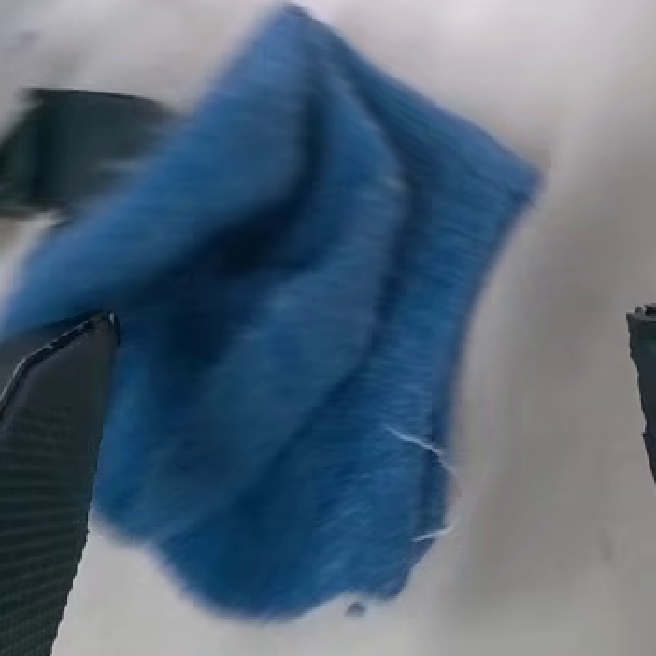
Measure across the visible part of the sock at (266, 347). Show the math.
Actual span ≈ 8.6 cm
Edges: (134, 538), (434, 107)
Span in the image = √((434 − 134)² + (538 − 107)²) = 525 px
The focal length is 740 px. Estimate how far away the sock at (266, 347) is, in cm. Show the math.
Depth = focal length × actual span ÷ span in the image = 740 × 8.6 ÷ 525 = 12.1 cm
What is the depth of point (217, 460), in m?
0.11
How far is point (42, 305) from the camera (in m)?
0.09
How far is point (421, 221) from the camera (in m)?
0.12
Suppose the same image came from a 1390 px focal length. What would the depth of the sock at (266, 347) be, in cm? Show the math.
Depth = focal length × actual span ÷ span in the image = 1390 × 8.6 ÷ 525 = 22.8 cm
